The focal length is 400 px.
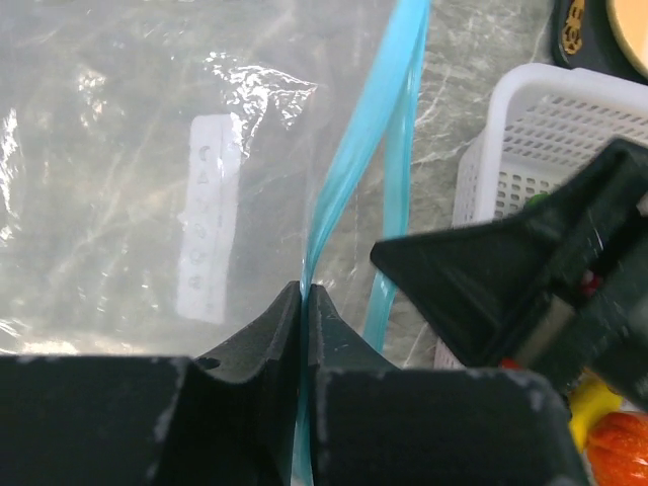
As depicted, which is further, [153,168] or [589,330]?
[153,168]

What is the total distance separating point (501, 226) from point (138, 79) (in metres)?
0.298

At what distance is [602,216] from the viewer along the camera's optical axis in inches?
4.89

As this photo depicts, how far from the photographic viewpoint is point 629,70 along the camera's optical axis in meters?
0.416

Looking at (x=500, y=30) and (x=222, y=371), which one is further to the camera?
(x=500, y=30)

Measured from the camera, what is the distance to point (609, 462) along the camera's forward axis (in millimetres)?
315

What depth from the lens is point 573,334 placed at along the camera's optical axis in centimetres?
12.6

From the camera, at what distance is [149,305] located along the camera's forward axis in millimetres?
313

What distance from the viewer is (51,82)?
30.1 centimetres

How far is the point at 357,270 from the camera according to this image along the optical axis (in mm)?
350

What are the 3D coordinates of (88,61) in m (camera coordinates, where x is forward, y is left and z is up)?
(0.307, 0.183, 0.144)

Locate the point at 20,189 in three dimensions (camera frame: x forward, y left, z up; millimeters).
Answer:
(295, 227, 42)

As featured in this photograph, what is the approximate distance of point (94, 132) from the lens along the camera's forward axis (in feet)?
1.007

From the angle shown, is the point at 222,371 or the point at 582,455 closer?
the point at 222,371

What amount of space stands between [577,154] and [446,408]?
0.404m

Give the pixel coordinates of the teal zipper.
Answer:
[355, 162]

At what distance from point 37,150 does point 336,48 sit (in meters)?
0.257
